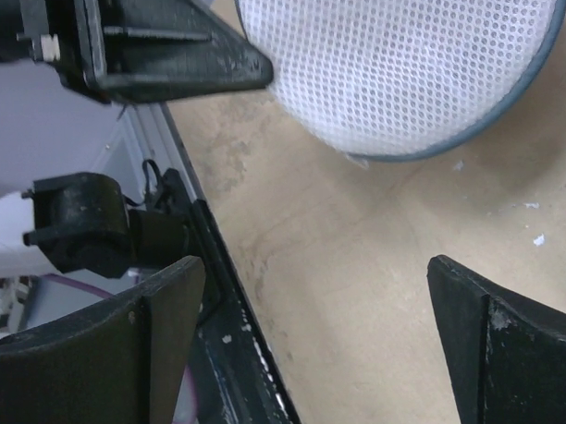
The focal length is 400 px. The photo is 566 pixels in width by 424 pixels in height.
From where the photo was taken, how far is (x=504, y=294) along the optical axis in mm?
97

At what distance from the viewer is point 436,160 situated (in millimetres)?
277

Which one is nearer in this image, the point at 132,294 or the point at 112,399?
the point at 112,399

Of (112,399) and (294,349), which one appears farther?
(294,349)

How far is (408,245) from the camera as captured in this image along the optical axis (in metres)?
0.28

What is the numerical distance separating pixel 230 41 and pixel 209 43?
1.1cm

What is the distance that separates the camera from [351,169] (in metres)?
0.33

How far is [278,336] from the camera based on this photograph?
35.4 centimetres

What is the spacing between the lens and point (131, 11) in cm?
19.9

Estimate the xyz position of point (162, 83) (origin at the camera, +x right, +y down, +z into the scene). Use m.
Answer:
(-0.057, -0.061, 0.197)

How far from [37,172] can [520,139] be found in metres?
0.69

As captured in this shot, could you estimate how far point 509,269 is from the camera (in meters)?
0.23

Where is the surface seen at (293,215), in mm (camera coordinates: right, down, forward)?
(10, 4, 366)

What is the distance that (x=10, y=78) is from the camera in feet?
1.81

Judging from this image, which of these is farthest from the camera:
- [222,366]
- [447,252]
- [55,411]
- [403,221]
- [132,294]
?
[222,366]

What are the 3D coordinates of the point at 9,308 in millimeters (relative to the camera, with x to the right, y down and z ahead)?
(-645, 229, 992)

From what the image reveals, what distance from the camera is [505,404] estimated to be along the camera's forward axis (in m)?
0.08

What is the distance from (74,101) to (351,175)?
18.84 inches

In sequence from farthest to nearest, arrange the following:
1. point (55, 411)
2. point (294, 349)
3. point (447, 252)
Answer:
point (294, 349), point (447, 252), point (55, 411)

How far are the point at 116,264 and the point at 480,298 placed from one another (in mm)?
357

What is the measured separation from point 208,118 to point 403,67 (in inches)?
13.21

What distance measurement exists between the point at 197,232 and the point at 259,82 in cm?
27.0

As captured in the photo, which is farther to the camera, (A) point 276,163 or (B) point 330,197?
(A) point 276,163
